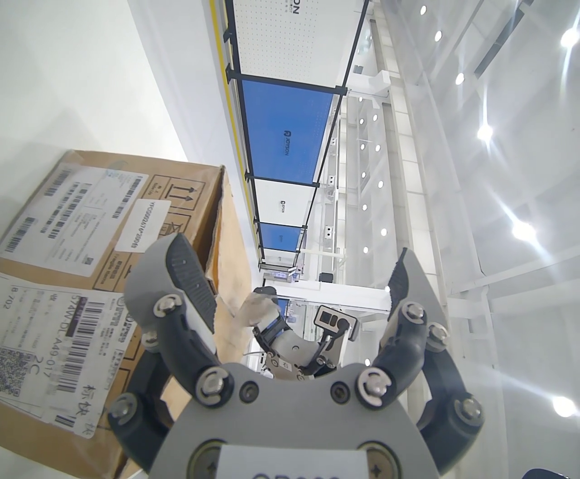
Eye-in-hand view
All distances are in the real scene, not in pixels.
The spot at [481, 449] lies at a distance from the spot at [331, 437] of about 6.02 m.
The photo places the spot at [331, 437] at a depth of 0.05 m.
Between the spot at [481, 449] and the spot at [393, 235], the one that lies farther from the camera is the spot at [393, 235].
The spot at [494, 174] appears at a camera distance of 3.60 m.
